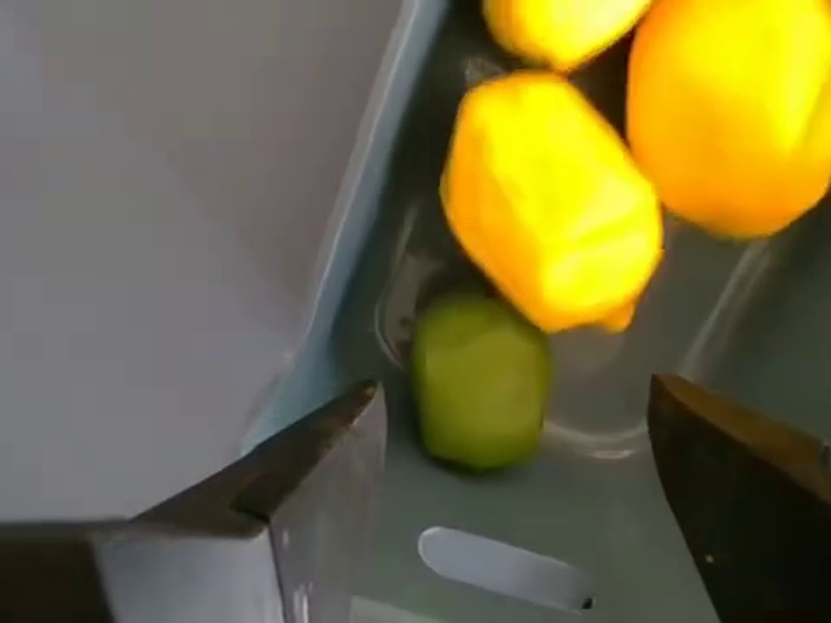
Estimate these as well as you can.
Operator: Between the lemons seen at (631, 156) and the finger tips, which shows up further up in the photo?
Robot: the lemons seen at (631, 156)
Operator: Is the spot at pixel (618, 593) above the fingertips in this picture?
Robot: no
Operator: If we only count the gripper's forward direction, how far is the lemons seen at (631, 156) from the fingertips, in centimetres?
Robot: 5.2 centimetres
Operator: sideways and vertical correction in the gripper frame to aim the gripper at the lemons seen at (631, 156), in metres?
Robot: 0.034 metres to the right / 0.042 metres up
